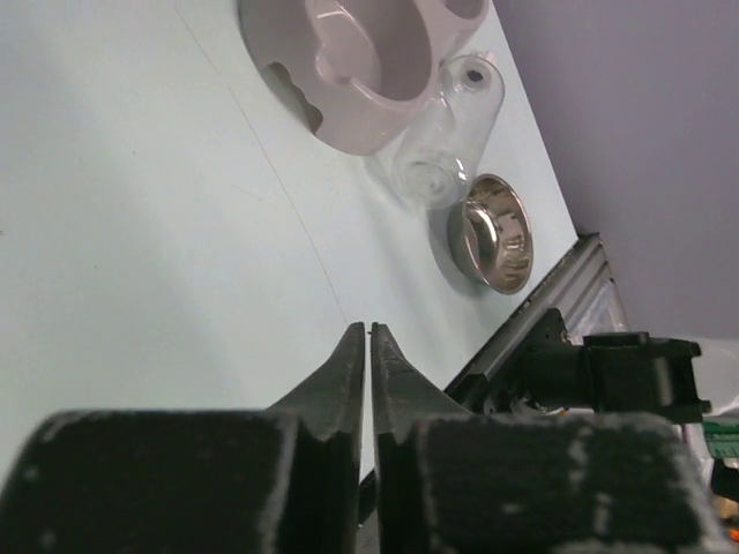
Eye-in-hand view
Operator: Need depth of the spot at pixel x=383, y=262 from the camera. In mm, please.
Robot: 371
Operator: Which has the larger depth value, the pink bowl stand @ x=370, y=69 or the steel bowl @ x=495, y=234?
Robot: steel bowl
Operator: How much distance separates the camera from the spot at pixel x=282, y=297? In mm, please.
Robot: 302
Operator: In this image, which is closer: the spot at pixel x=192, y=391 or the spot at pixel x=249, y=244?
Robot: spot at pixel x=192, y=391
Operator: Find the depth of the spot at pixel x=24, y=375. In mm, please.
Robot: 203
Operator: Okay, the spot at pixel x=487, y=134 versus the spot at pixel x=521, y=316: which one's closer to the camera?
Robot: spot at pixel x=487, y=134
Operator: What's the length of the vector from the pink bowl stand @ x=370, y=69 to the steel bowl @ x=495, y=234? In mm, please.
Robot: 206
